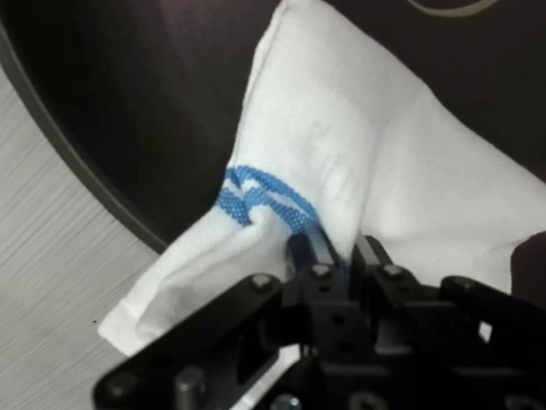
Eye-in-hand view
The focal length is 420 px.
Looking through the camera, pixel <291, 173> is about 15.9 cm away.
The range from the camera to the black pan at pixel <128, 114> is 17.1 cm.
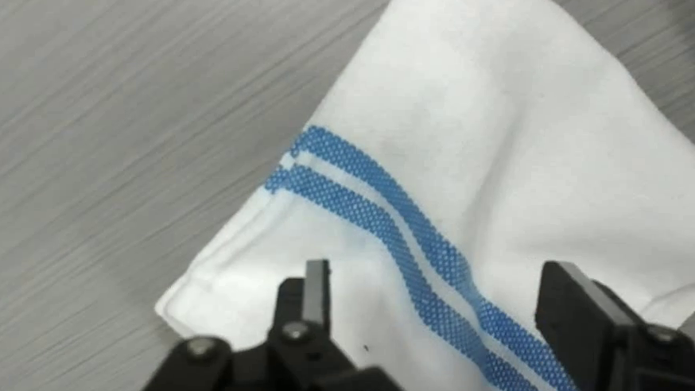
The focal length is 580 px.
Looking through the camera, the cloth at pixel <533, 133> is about 18.9 cm away.
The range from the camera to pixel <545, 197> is 19.1 cm.
